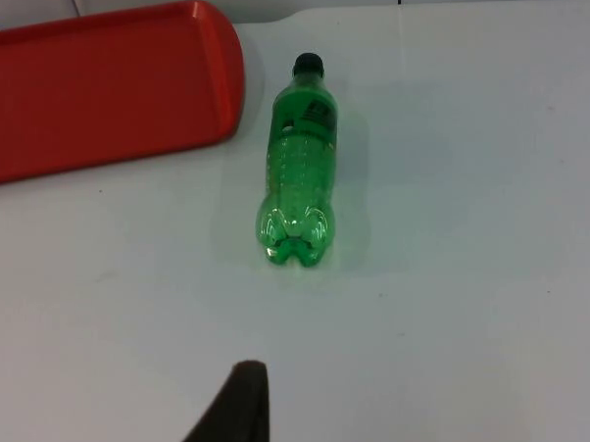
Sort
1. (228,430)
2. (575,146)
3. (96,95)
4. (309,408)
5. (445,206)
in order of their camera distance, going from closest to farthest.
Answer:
(228,430), (309,408), (445,206), (575,146), (96,95)

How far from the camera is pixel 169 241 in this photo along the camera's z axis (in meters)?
0.510

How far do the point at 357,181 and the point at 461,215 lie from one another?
0.096 meters

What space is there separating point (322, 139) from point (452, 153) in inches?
5.37

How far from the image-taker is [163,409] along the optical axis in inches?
16.17

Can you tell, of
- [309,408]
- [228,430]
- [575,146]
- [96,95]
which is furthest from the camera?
[96,95]

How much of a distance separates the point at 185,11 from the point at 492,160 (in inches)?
16.13

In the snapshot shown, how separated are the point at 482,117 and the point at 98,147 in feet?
1.239

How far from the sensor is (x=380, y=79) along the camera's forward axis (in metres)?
0.643

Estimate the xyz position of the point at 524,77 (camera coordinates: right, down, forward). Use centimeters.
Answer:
(23.9, -14.9, 63.1)

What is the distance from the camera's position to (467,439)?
0.386m

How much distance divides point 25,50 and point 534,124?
569 mm

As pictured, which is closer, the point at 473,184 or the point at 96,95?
the point at 473,184

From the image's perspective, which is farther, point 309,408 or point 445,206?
point 445,206

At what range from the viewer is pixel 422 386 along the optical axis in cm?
41.1

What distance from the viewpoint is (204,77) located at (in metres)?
0.657

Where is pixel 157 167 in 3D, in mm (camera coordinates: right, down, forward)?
(-131, -51, 571)

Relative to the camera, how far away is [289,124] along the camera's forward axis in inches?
20.10

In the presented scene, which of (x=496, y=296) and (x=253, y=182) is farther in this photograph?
(x=253, y=182)

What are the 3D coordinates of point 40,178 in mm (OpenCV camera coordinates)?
(-240, -40, 569)

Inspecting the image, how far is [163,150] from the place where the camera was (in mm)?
577

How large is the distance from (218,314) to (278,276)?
5.7cm

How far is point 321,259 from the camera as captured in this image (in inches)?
19.24
